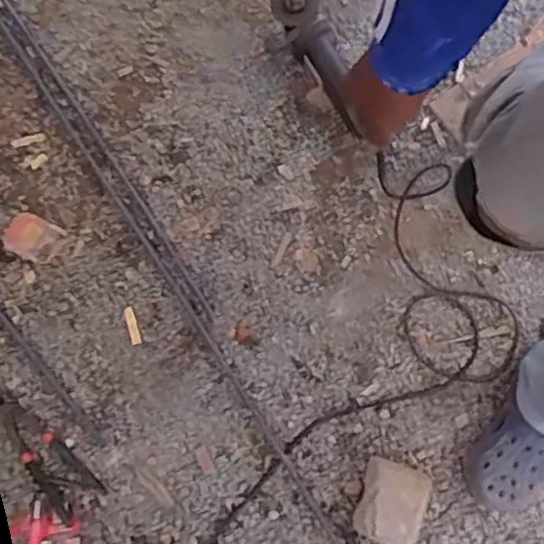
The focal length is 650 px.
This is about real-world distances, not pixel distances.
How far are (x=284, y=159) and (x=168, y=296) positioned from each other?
29.6 centimetres

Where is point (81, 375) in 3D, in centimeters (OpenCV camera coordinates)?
(-29.2, 15.9, 100.2)

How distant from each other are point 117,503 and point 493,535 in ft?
1.83

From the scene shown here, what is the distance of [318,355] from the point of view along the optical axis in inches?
39.96

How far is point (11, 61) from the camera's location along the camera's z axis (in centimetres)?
109.3

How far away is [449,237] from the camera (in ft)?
3.49

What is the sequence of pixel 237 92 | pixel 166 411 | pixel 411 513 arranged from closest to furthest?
pixel 411 513 → pixel 166 411 → pixel 237 92

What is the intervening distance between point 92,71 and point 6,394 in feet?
1.78

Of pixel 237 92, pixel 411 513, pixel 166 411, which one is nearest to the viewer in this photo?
pixel 411 513

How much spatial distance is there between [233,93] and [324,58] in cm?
16.1

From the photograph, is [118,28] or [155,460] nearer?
[155,460]

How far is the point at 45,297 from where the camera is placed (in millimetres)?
1024

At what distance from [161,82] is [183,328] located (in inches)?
16.43

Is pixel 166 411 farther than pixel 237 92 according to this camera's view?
No

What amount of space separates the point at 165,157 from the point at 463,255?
0.51 m

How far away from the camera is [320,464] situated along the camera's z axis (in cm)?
98.5

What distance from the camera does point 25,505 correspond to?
96.7 cm

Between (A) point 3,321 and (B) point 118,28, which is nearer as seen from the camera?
(A) point 3,321

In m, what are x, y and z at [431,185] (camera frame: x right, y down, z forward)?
(0.261, -0.141, 1.070)

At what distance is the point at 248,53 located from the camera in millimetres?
1117

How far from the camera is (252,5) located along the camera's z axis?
1.13 metres

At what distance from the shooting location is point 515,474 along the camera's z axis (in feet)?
3.05

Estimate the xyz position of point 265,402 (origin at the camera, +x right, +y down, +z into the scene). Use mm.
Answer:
(-10, 200, 1002)
